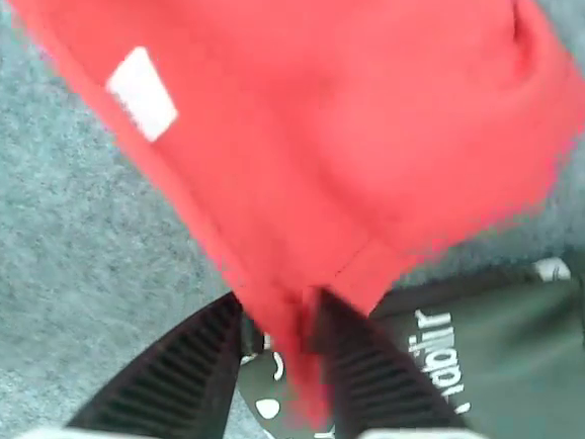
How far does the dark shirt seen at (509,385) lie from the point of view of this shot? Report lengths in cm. 19.3 centimetres.
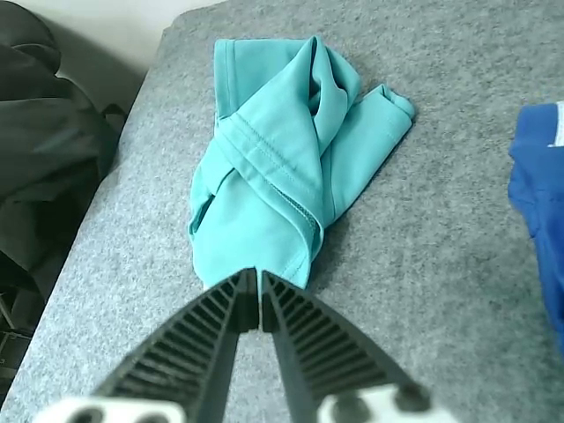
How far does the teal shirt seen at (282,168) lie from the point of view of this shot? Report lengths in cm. 26.6 centimetres.
